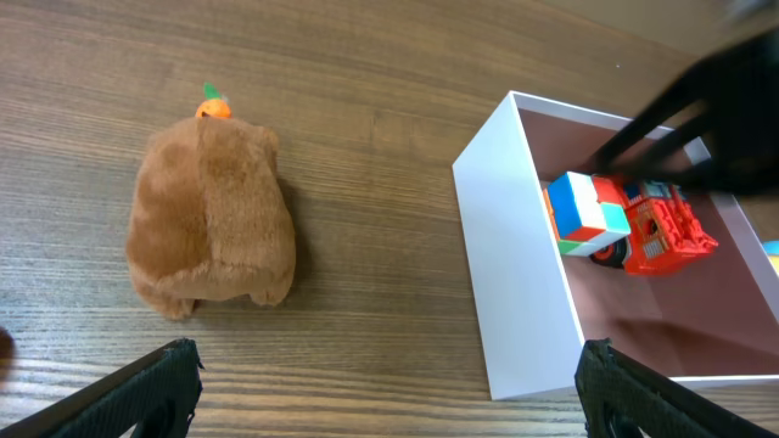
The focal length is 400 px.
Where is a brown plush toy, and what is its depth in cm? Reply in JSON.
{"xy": [212, 231], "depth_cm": 17.4}
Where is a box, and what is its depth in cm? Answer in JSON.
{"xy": [688, 321], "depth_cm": 30.8}
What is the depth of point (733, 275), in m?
0.282
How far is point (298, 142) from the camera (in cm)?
30.5
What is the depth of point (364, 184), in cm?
30.7
